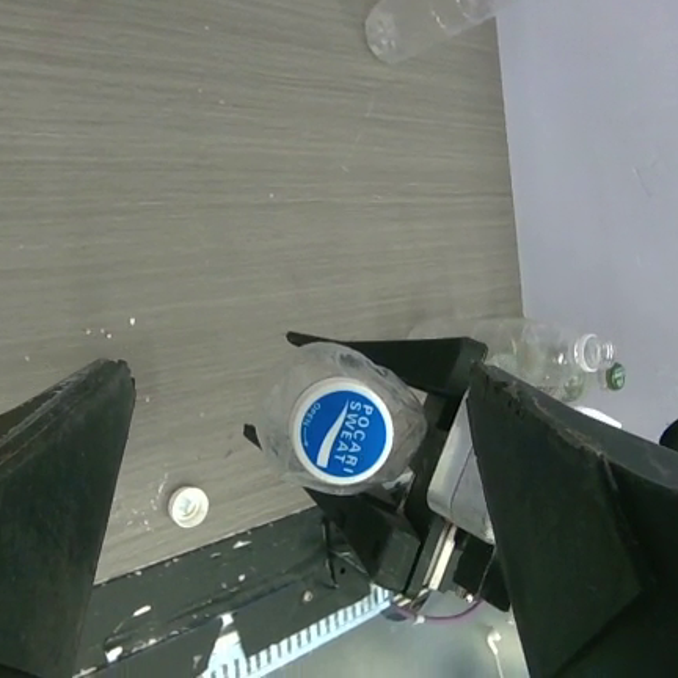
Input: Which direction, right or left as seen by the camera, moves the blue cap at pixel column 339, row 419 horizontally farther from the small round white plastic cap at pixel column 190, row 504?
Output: right
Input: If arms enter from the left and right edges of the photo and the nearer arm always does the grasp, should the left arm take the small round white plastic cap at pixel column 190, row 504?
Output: yes
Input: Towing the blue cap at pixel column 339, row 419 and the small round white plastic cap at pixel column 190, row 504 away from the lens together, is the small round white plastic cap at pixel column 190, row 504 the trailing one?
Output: no
